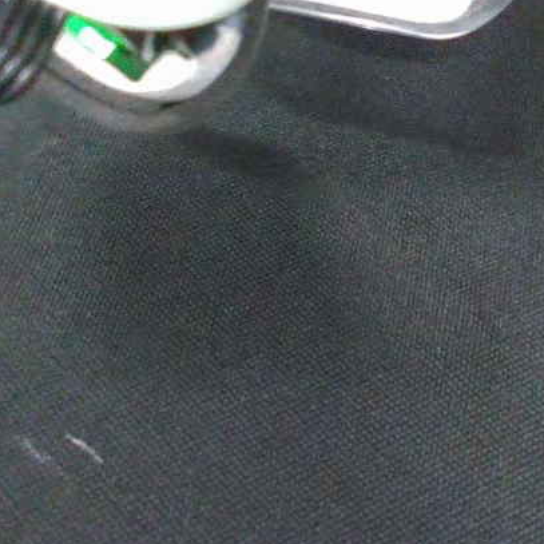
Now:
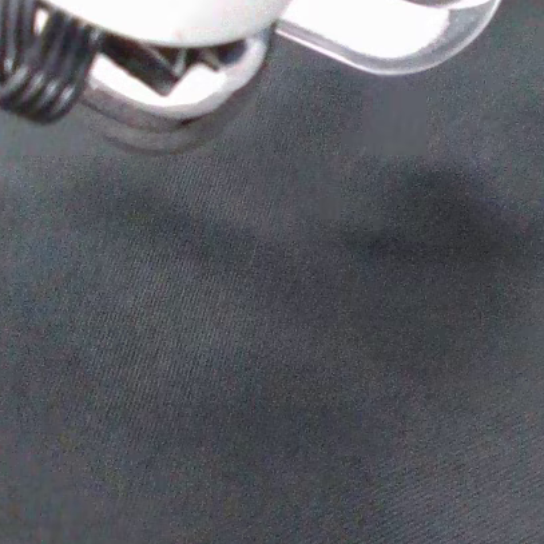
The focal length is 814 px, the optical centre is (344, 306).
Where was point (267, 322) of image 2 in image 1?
[375, 169]
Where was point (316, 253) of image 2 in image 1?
[426, 94]
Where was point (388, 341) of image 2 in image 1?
[511, 192]
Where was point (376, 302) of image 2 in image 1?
[496, 149]
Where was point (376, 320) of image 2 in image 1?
[497, 168]
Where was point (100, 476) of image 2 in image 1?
[200, 329]
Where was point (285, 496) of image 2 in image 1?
[402, 355]
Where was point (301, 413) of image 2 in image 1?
[416, 268]
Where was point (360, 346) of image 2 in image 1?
[479, 197]
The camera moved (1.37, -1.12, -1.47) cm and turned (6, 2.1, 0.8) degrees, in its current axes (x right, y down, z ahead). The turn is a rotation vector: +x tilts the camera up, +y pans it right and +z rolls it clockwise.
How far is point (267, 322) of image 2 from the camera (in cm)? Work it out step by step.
In image 1: (375, 169)
Lens distortion: small
With the camera's turn undone = (375, 169) rotated by (-6, -2.1, -0.8) degrees = (344, 255)
Shift in x = 344 - 267 = 77 px
Pixels from centre = 344 - 344 = 0 px
Depth = (focal length × move right - pixels from centre × move ahead) / shift = (814 × 1.37 - 0 × (-1.47)) / 77 = (1115.18 - 0) / 77 = 1115.18 / 77 = 14.5 cm
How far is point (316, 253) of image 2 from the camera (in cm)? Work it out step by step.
In image 1: (426, 94)
Lens distortion: small
With the camera's turn undone = (426, 94) rotated by (-6, -2.1, -0.8) degrees = (392, 183)
Shift in x = 392 - 316 = 76 px
Pixels from centre = 392 - 344 = 48 px
Depth = (focal length × move right - pixels from centre × move ahead) / shift = (814 × 1.37 - 48 × (-1.47)) / 76 = (1115.18 - (-70.56)) / 76 = 1185.74 / 76 = 15.6 cm
